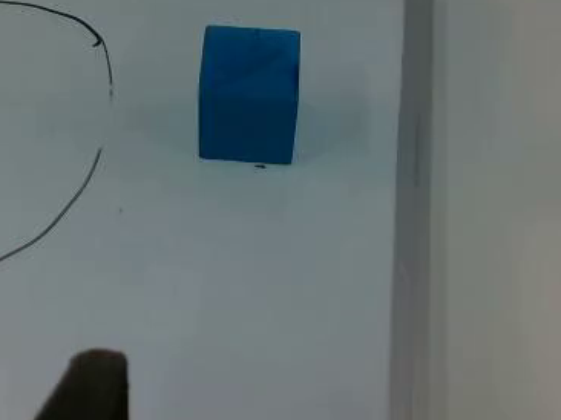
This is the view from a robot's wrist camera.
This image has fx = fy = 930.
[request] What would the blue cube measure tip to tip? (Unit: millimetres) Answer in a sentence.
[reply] I make the blue cube about 68 mm.
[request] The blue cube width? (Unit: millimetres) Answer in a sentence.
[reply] I'd say 47 mm.
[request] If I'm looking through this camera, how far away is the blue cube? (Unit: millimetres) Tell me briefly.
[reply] About 451 mm.
